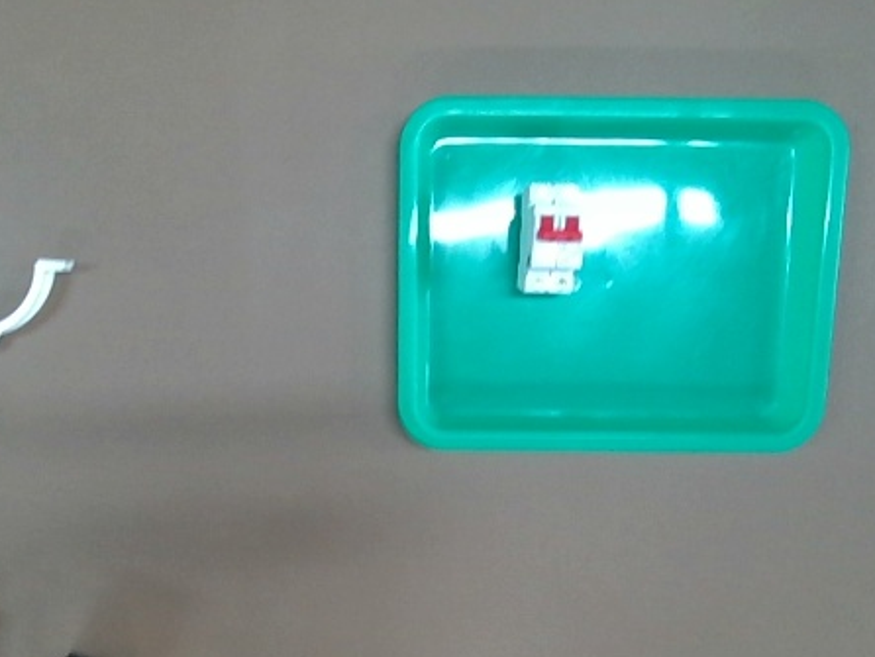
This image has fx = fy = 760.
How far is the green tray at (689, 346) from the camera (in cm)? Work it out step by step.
Physical size ≈ 33.3 cm
Edge pixels: (399, 274), (836, 274)
Size in the image = 836 − 399 = 437 px
Depth = focal length × physical size ÷ size in the image = 760 × 33.3 ÷ 437 = 57.9 cm
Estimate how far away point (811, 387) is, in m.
0.59
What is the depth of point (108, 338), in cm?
61.0
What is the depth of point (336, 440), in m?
0.62
